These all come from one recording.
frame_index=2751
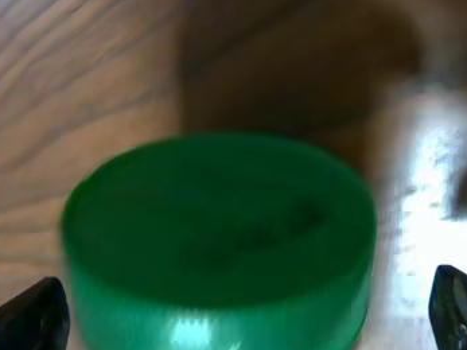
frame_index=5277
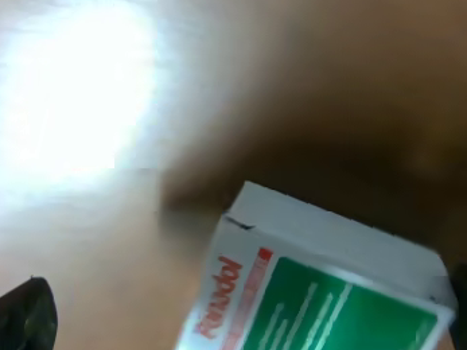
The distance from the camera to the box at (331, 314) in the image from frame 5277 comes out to 3.5 inches.
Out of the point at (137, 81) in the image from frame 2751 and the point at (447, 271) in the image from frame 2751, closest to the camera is the point at (447, 271) in the image from frame 2751.
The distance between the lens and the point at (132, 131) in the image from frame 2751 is 5.8 inches.
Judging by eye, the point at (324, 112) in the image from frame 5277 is 4.0 inches from the camera.
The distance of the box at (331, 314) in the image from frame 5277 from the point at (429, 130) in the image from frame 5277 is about 1.9 inches.
